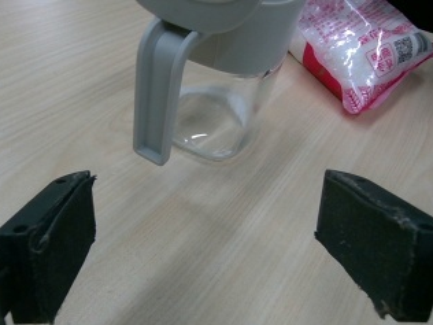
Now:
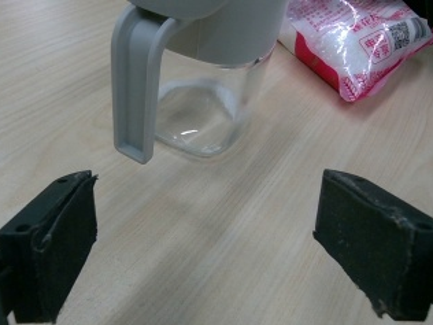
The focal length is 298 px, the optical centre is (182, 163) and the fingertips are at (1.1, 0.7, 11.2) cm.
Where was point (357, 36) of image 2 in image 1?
[363, 49]
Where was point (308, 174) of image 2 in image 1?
[315, 179]
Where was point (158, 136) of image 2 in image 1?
[173, 139]
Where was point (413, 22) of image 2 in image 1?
[416, 37]
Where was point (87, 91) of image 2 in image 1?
[103, 95]
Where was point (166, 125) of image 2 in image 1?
[178, 129]
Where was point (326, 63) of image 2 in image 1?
[332, 75]
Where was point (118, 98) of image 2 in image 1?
[140, 104]
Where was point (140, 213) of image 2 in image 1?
[156, 212]
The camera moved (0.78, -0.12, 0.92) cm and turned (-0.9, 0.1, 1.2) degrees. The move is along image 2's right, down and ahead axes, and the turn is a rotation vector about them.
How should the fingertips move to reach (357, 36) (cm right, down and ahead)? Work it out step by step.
In image 1: (363, 49)
Lens distortion: small
Without the rotation = (363, 49) rotated by (0.9, -0.1, -1.2) degrees = (361, 40)
Disparity in x = 361 - 357 = 4 px, too small to triangulate
Depth by eye ≈ 24.1 cm
Right of the camera ≈ 14.3 cm
Down from the camera ≈ -10.4 cm
From the fingertips = (right, down, depth) - fingertips = (14.3, -10.4, 24.1) - (1.1, 0.7, 11.2) = (13.2, -11.1, 12.9) cm
Between the fingers? no
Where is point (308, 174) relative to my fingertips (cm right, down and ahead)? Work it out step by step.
In image 1: (315, 179)
Lens distortion: small
Without the rotation = (315, 179) rotated by (0.9, -0.1, -1.2) degrees = (315, 172)
Disparity in x = 315 - 308 = 7 px, too small to triangulate
Depth by eye ≈ 18.8 cm
Right of the camera = (x - centre x) × depth / focal length = (308 - 182) × 18.8 / 298 = 7.9 cm
Down from the camera = (y - centre y) × depth / focal length = (174 - 163) × 18.8 / 298 = 0.7 cm
From the fingertips = (right, down, depth) - fingertips = (7.9, 0.7, 18.8) - (1.1, 0.7, 11.2) = (6.8, 0.0, 7.6) cm
Between the fingers? no
